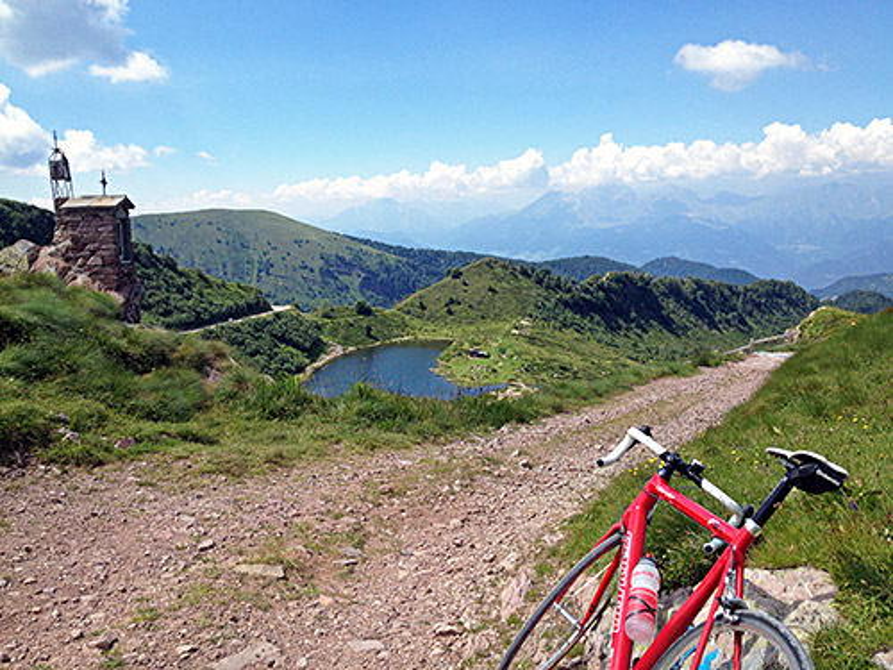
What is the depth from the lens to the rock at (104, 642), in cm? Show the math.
Edges: (90, 648), (116, 635)
Real size across the view ≈ 24.8 cm
Apparent size = √((116 - 90)² + (648 - 635)²) = 29 px
Focal length ≈ 520 px
Distance from the camera = focal length × real size / apparent size = 520 × 24.8 / 29 = 444.7 cm
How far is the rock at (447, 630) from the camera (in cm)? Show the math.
Edges: (433, 631), (464, 629)
Real size across the view ≈ 29.2 cm
Apparent size = √((464 - 433)² + (631 - 629)²) = 31 px
Distance from the camera = focal length × real size / apparent size = 520 × 29.2 / 31 = 489.8 cm
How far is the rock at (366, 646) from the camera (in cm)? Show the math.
Edges: (347, 645), (384, 645)
Real size across the view ≈ 33.5 cm
Apparent size = 384 - 347 = 37 px
Distance from the camera = focal length × real size / apparent size = 520 × 33.5 / 37 = 470.8 cm
